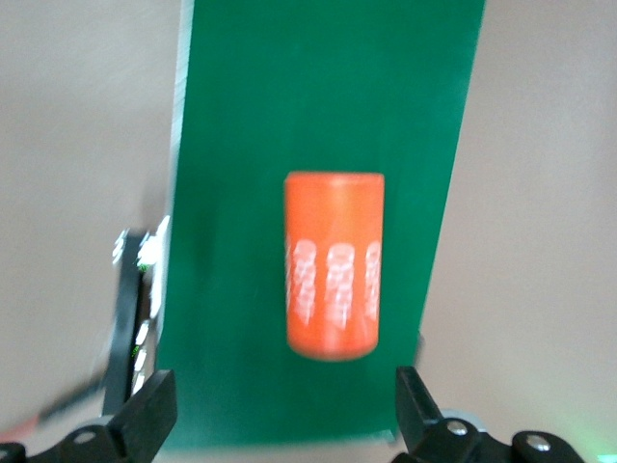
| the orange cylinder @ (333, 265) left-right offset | right: 2.0 centimeters |
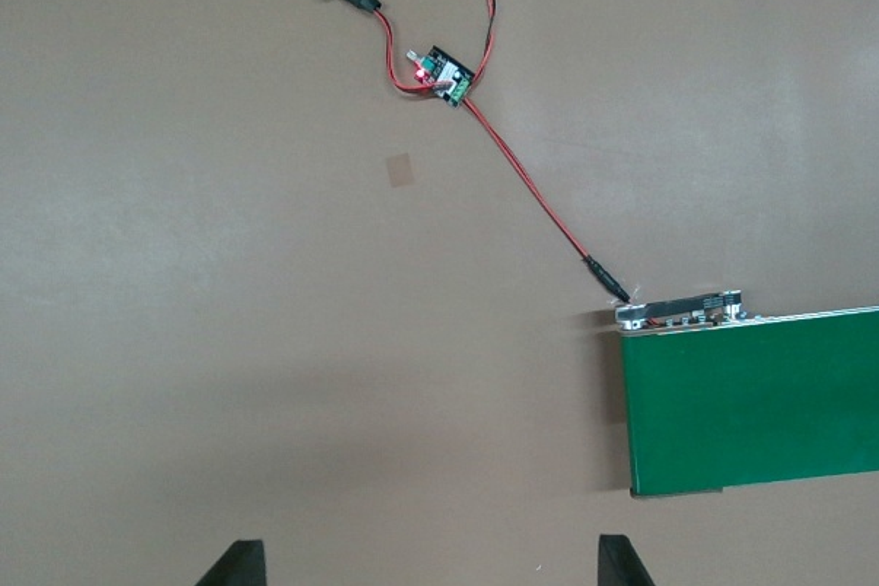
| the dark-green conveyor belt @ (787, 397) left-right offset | right: 29.1 centimeters |
